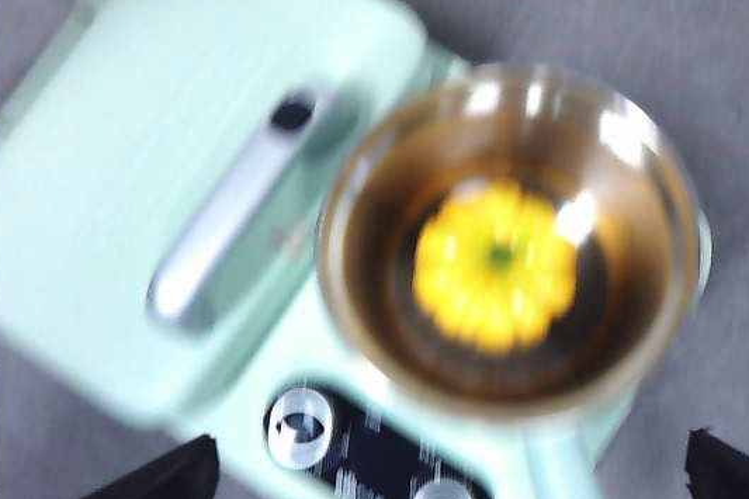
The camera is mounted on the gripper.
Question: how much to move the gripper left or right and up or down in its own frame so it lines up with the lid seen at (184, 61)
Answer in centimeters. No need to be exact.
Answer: 13 cm left, then 7 cm up

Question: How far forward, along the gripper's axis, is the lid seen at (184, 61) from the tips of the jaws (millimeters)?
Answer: 238 mm

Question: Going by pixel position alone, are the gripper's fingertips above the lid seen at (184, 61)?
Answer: no

